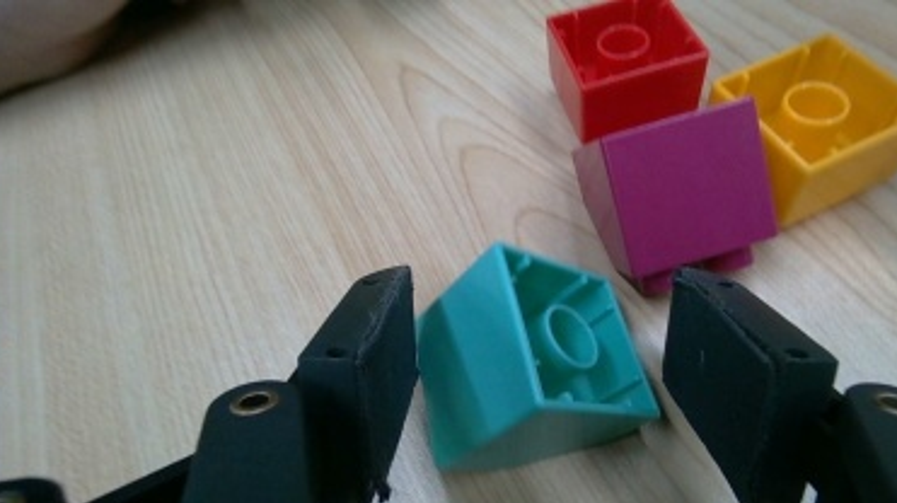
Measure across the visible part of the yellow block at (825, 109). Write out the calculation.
Real size ~ 3.6 cm
Edges: (796, 48), (865, 190)
Apparent size = sqrt((865 - 796)**2 + (190 - 48)**2) = 158 px
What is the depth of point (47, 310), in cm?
14.4
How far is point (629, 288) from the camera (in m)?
0.119
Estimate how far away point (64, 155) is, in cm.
18.0
